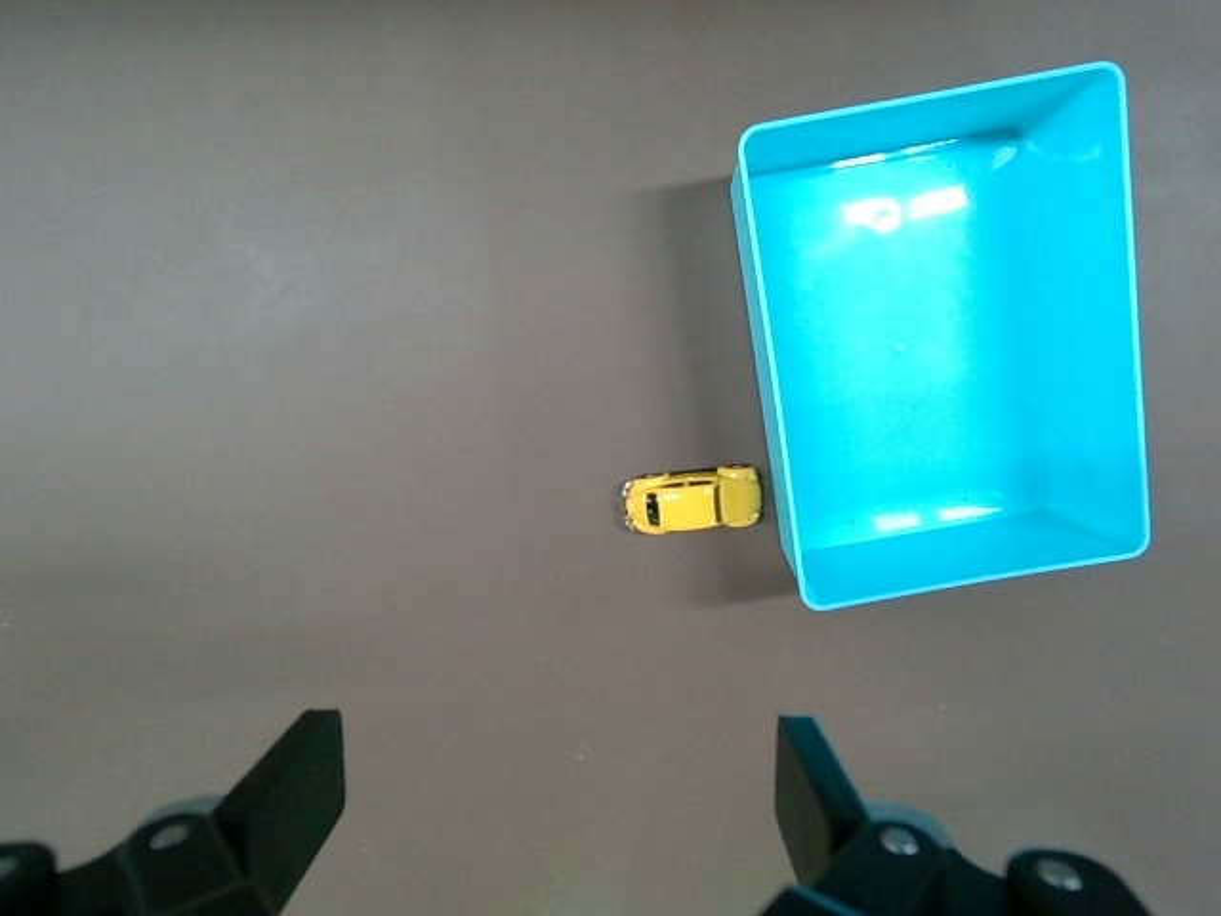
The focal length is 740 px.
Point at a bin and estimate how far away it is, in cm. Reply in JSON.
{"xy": [769, 344], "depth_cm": 50.0}
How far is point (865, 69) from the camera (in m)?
0.552
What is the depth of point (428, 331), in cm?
58.1
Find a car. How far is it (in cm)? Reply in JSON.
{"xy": [691, 502], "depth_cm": 57.4}
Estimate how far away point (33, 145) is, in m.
0.559
